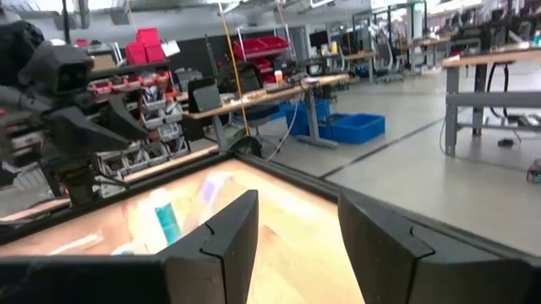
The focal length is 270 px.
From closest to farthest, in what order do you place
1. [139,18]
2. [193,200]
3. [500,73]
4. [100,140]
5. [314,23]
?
[100,140] → [193,200] → [500,73] → [139,18] → [314,23]

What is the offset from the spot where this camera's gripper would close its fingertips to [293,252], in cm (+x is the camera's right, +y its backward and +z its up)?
(1.9, -25.4, -11.3)

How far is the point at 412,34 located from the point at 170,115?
5372 mm

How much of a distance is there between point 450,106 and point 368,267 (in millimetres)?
2688

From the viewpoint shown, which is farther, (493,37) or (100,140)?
(493,37)

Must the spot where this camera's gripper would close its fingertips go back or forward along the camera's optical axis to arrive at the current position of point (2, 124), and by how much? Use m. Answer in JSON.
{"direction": "forward", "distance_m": 0.154}

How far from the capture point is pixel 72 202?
596 millimetres

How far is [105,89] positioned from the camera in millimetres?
1897

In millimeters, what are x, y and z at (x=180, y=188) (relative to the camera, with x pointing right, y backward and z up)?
(-212, -636, -83)

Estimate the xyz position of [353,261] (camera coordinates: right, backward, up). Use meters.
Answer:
(0.027, -0.091, -0.036)

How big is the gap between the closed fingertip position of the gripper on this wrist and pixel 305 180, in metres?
0.424

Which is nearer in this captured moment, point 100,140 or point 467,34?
point 100,140

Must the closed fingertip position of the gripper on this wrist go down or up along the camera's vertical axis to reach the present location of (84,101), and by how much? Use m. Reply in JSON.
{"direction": "up", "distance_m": 0.085}

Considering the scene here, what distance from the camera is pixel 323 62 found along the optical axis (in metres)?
4.919

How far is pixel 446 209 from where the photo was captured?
1704mm

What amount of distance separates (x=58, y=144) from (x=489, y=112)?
320.3 centimetres

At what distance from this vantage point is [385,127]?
11.041 ft

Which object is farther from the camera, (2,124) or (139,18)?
(139,18)

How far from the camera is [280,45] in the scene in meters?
4.986

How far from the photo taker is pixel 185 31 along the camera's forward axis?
4.767m

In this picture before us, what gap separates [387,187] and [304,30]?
4.222 meters

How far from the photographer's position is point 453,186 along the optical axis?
192.1cm

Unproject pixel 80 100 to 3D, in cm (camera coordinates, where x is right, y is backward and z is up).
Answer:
(-24.2, -34.4, 6.8)

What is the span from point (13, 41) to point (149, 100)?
1840mm

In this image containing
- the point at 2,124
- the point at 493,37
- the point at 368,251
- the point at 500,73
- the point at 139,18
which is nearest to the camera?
the point at 368,251

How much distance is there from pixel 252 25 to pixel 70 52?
5.350 metres

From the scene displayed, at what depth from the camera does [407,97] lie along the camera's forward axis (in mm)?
4577
